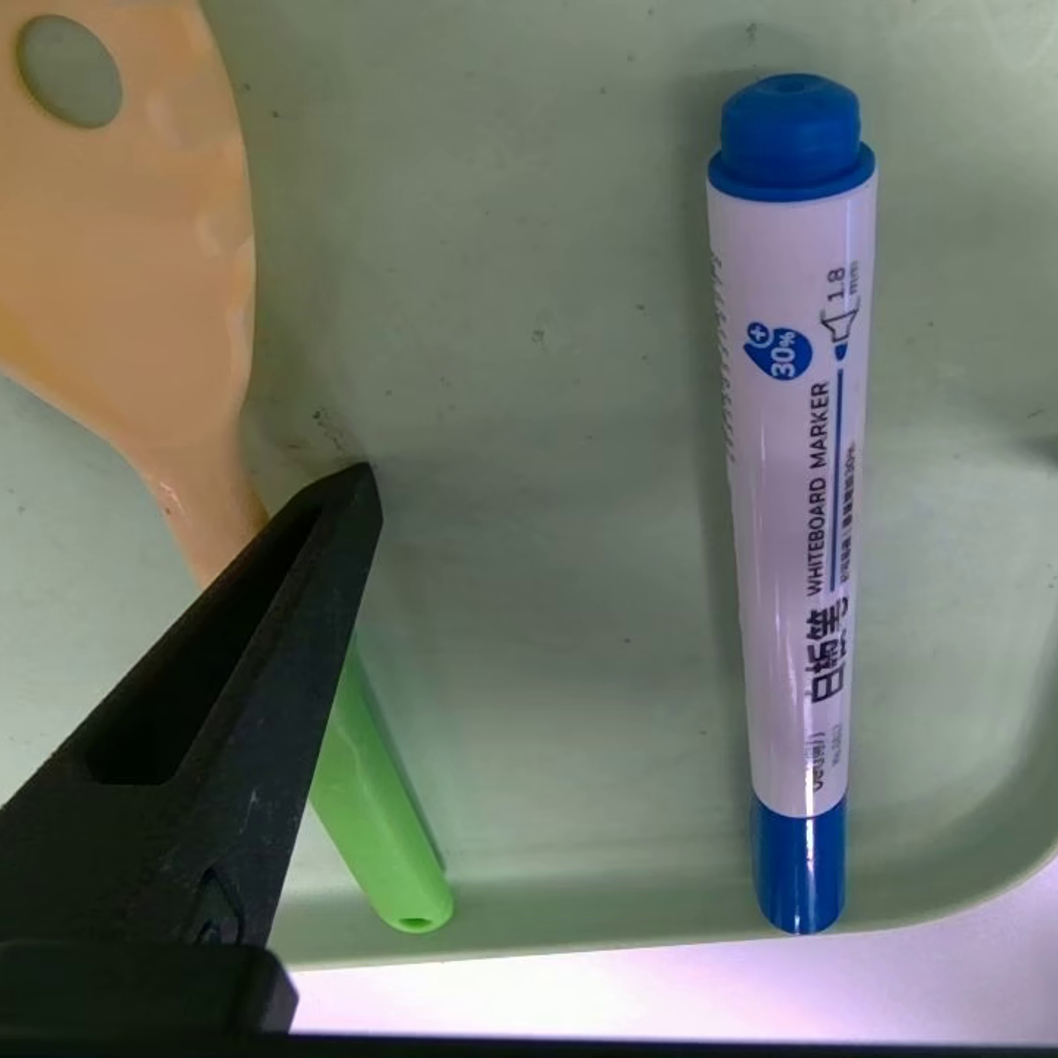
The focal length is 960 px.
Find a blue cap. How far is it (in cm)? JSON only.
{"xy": [791, 159], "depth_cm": 8.4}
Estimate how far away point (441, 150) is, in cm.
9.7
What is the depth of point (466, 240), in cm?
10.3
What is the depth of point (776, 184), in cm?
8.5
